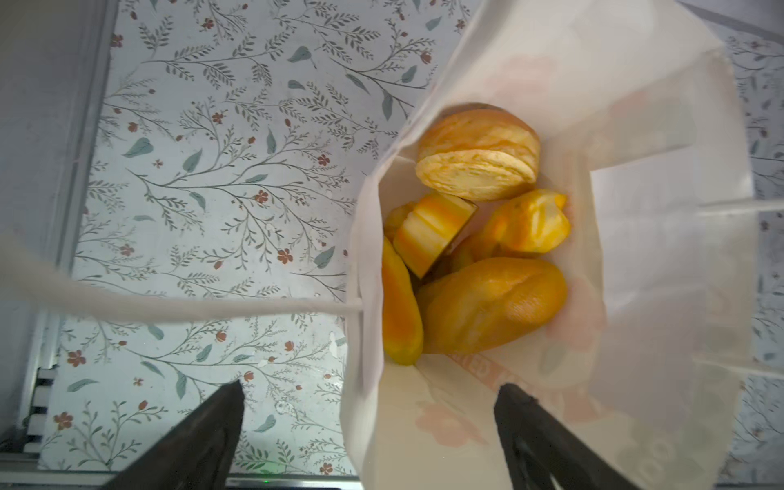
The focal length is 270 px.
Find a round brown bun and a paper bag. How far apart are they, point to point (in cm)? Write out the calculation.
Round brown bun: pixel (480, 147), depth ≈ 18.6 cm
Paper bag: pixel (613, 74), depth ≈ 14.5 cm
Gap across the image ≈ 5.8 cm
Depth gap = 18.6 - 14.5 = 4.1 cm
Total distance = √(gap across the image² + depth gap²) = √(5.8² + 4.1²) = 7.1 cm
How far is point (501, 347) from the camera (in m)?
0.224
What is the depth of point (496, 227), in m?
0.229
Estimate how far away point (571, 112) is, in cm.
17.6
